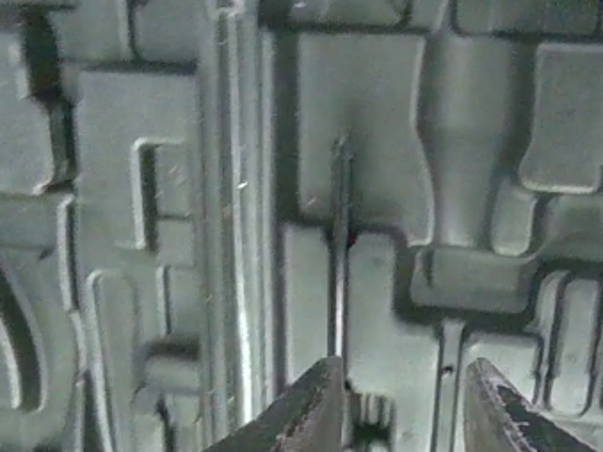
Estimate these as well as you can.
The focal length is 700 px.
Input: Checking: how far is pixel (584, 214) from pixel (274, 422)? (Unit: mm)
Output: around 118 mm
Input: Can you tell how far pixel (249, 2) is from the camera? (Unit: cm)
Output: around 18.9 cm
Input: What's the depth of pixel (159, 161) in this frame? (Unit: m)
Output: around 0.221 m
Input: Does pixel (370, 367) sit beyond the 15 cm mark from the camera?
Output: yes
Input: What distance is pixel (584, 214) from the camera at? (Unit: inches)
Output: around 7.2 in
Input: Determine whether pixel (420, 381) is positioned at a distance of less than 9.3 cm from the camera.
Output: no
